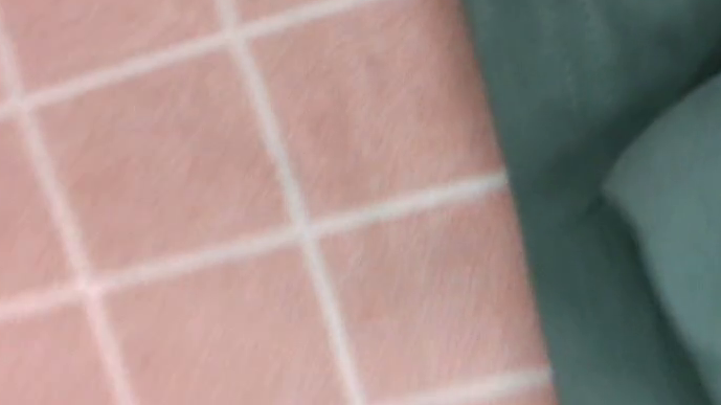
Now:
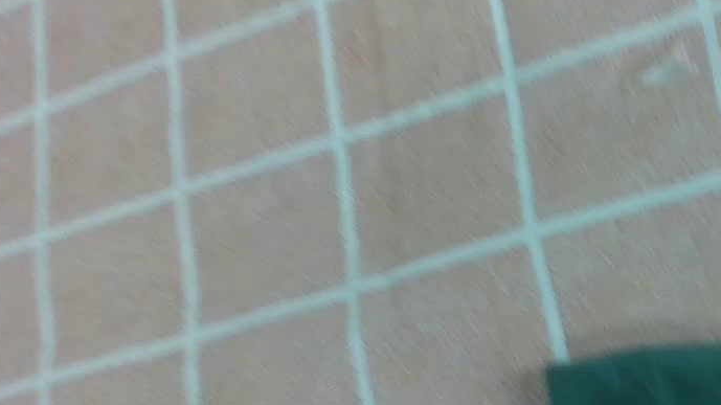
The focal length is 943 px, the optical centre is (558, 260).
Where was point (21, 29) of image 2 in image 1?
out of view
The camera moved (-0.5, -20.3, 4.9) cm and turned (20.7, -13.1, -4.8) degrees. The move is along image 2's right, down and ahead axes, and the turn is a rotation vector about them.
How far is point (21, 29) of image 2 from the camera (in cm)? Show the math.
Same point in image 1: out of view, so can't triangulate
Estimated depth ≈ 28.1 cm
